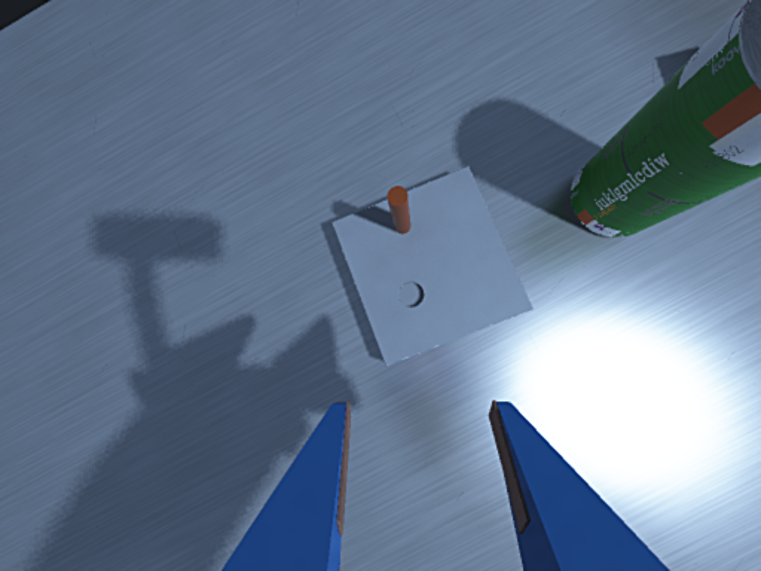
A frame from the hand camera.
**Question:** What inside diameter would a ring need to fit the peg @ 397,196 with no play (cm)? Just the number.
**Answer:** 1.0

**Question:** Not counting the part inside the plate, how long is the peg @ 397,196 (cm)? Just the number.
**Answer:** 5.0

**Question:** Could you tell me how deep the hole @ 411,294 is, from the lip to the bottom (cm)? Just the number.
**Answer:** 0.5

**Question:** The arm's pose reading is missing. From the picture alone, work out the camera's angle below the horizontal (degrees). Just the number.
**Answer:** 81

